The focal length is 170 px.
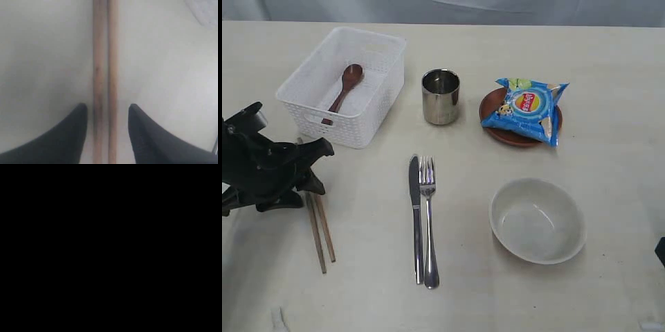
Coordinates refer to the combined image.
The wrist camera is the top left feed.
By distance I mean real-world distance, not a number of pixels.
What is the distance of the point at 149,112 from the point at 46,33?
108 millimetres

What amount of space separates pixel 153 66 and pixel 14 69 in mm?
105

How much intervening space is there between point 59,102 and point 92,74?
0.031 meters

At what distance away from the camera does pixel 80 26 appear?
115 millimetres

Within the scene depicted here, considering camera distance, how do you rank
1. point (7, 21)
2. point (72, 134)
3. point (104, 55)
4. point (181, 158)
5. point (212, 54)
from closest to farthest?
point (181, 158) < point (72, 134) < point (7, 21) < point (104, 55) < point (212, 54)

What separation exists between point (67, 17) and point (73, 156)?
83 mm

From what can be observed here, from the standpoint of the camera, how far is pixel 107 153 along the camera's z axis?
14.6cm

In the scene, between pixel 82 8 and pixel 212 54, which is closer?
pixel 82 8

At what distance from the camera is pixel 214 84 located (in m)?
0.174

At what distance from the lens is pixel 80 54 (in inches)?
4.69

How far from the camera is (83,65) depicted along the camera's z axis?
0.122 meters

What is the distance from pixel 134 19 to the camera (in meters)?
0.128

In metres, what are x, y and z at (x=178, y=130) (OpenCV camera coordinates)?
(0.071, 0.056, 0.170)

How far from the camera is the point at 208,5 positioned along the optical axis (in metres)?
0.149

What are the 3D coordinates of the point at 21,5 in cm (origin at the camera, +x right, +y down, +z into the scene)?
(-5.2, -4.0, 10.0)

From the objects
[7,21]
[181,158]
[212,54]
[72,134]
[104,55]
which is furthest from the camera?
[212,54]

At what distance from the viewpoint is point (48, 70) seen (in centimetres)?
11.4

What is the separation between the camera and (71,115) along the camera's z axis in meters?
0.095

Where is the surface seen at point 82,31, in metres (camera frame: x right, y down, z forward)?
(-0.018, -0.029, 0.116)

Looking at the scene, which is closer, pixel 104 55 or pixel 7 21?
pixel 7 21

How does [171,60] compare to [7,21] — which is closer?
[7,21]

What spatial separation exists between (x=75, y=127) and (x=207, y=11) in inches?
5.82

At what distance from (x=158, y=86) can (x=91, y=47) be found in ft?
0.228
